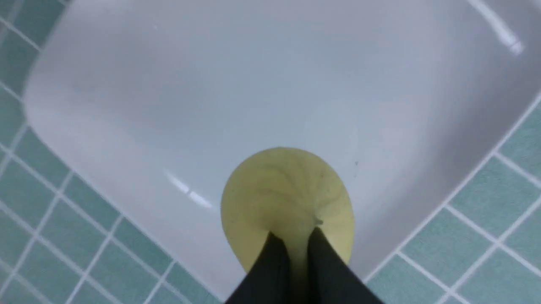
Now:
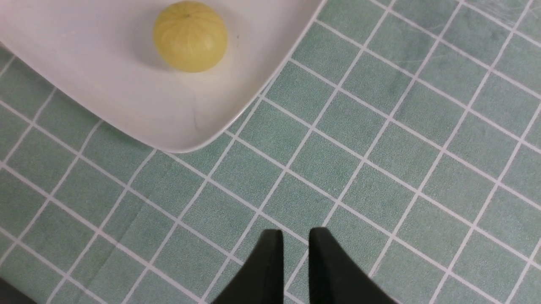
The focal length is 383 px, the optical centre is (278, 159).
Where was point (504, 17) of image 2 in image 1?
out of view
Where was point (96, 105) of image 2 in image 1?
[178, 237]
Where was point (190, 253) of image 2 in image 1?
out of view
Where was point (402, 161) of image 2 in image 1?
out of view
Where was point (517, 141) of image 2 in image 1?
out of view
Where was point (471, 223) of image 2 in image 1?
out of view
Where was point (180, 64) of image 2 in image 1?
hidden
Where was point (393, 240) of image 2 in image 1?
out of view
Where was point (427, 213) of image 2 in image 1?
out of view
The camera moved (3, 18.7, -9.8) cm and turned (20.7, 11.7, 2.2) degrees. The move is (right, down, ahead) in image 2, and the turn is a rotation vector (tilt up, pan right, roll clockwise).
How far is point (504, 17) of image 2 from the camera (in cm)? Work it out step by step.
Match in image 1: out of view, so can't triangulate
Estimated depth ≈ 33.0 cm
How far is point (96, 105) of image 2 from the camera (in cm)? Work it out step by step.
Match in image 1: (178, 237)
Lens distortion: small
Corrected for the turn = (178, 237) rotated by (-20.7, -11.7, -2.2) degrees = (69, 423)
Shift in y = 423 − 105 = 318 px
Pixels from centre = 423 − 159 = 264 px
Depth = (focal length × move down − pixels from centre × move ahead) ÷ shift = (383 × 18.7 − 264 × (-9.8)) ÷ 318 = (7162.1 − (-2587.2)) ÷ 318 = 9749.3 ÷ 318 = 30.7 cm
